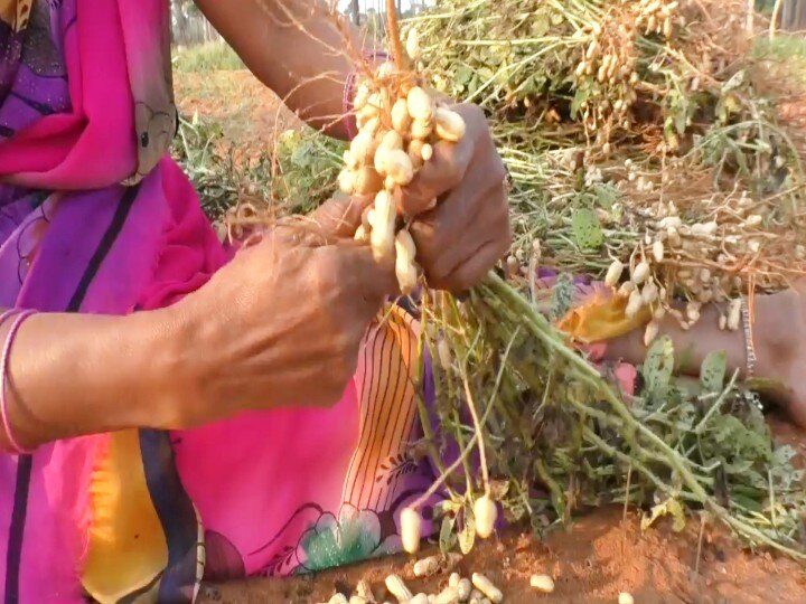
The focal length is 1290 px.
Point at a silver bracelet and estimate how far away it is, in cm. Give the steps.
Position in the image: (749, 352)
Endpoints: (743, 298), (759, 409)
Size in the image = √((759 - 743)² + (409 - 298)²) = 112 px
True size ≈ 7.0 cm
Depth = focal length · true size / size in the image = 1290 · 7.0 / 112 = 80.6 cm
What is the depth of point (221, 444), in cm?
67.6
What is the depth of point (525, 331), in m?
0.642
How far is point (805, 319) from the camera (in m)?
0.812
